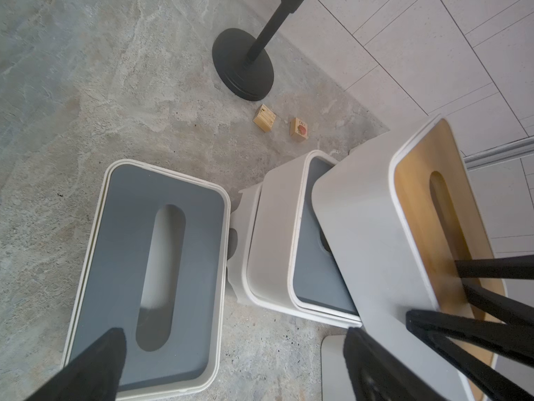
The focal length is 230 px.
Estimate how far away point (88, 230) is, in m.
0.231
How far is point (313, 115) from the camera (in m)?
0.458
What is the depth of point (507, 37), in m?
0.422
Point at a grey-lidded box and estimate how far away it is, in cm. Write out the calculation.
Pixel: (129, 236)
Opposite edges: (82, 270), (223, 303)
Size in the image = sqrt((223 - 82)**2 + (303 - 270)**2) = 145 px
True size ~ 12.3 cm
Depth = focal length * true size / size in the image = 230 * 12.3 / 145 = 19.5 cm
